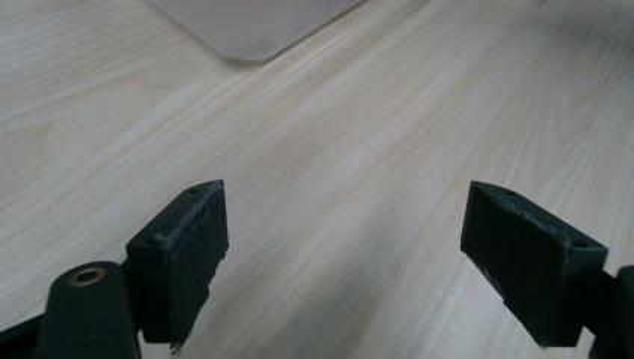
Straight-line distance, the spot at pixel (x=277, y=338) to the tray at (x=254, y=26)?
About 16.8 centimeters.
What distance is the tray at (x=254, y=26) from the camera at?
About 19.2 centimeters.
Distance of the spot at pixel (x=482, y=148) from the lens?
About 17.6 centimeters.
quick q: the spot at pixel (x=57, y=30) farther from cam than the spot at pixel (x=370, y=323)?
Yep.
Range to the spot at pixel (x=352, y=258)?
About 13.2 centimeters.
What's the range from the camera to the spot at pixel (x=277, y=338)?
About 11.2 centimeters.
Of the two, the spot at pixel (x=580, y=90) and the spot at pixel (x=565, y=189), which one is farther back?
The spot at pixel (x=580, y=90).
